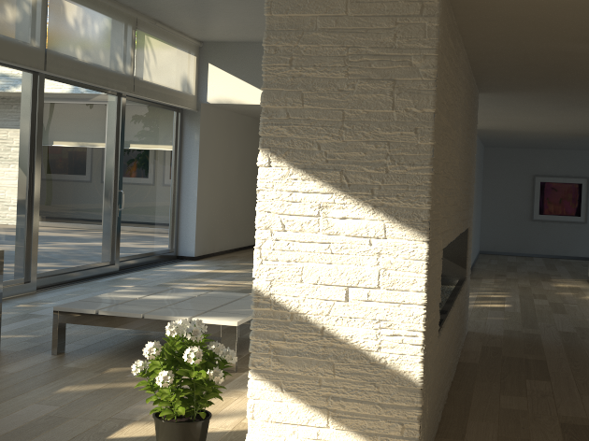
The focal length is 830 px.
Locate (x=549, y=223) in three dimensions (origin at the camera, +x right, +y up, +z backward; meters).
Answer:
(4.57, -0.06, -14.73)

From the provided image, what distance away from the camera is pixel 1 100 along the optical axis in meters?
7.32

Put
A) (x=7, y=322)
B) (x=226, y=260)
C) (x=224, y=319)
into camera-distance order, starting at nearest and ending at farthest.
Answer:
(x=224, y=319) → (x=7, y=322) → (x=226, y=260)

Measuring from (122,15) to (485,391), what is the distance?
6.30 meters

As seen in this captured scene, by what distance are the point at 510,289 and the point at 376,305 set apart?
7.00 metres

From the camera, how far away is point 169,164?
1138 centimetres

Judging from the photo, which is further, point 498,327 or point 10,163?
point 10,163

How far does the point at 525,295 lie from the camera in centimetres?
925

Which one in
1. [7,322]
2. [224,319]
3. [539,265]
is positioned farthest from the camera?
[539,265]

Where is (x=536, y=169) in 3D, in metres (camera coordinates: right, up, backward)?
(4.35, 0.92, -14.76)

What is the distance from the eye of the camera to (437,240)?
346 centimetres

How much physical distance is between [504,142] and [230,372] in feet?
30.8

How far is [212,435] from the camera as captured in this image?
12.4 ft

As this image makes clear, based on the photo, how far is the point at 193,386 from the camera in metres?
3.40

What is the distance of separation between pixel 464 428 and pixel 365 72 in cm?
188

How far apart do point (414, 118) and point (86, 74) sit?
612cm

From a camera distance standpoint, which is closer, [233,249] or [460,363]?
[460,363]

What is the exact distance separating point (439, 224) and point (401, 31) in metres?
0.87

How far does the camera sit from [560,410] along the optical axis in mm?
4421

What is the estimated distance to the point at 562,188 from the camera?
14649mm

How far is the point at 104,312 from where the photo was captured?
5.22m

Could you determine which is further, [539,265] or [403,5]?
[539,265]

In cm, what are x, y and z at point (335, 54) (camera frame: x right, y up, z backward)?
(16, 65, -321)
